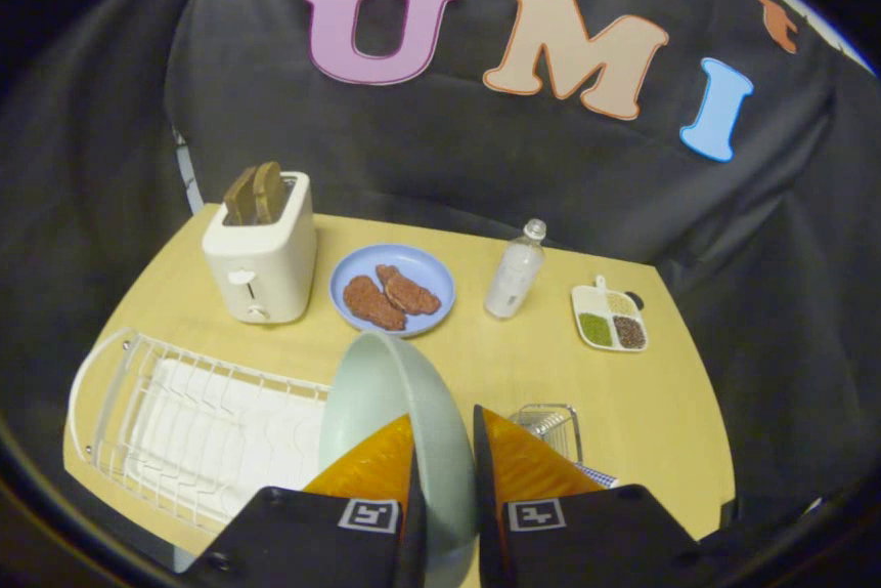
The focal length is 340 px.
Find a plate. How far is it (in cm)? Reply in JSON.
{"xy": [415, 262], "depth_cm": 62.5}
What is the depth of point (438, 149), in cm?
71.7
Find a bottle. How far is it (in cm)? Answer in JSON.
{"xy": [520, 262], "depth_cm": 48.8}
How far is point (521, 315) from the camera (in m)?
0.595
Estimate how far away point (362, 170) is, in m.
0.763
